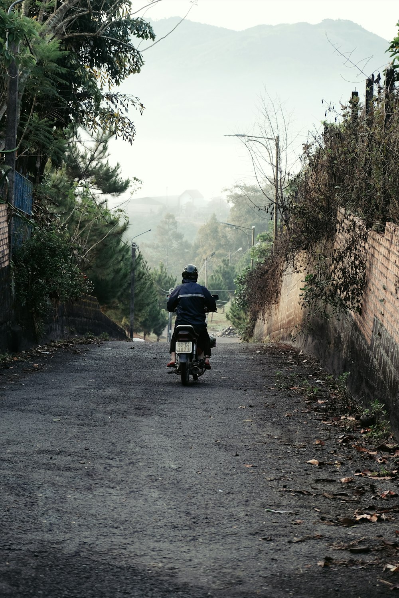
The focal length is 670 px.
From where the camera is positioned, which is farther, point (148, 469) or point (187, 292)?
point (187, 292)

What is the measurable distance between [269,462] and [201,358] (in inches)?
196

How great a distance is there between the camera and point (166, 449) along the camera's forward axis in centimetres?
621

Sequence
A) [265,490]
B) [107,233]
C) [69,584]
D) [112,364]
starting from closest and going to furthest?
[69,584] → [265,490] → [112,364] → [107,233]

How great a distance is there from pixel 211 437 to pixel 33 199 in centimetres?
1293

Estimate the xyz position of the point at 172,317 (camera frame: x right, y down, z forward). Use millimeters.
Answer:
(-3130, 2203, 77812)

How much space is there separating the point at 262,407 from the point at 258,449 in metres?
2.28

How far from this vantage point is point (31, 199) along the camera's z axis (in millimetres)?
17359

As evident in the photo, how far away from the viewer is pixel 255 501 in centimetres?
485

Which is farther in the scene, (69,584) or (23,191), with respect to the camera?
(23,191)

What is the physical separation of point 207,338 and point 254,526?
6.73 m

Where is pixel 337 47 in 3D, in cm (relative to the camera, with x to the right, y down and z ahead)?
(247, -450, 1198)

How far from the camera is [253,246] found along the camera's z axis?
34.6 meters

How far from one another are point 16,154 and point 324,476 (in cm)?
1293

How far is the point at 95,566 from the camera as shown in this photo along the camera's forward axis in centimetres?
356

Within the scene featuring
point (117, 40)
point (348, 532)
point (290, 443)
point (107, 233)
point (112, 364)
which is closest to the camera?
point (348, 532)

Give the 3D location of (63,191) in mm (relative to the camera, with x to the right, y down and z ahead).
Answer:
(-5508, -4330, 27062)

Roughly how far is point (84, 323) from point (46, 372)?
12.9 m

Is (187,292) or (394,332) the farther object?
(187,292)

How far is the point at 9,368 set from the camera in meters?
11.7

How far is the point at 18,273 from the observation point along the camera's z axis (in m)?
14.4

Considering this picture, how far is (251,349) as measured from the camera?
18.2 meters

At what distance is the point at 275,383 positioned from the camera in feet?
35.9
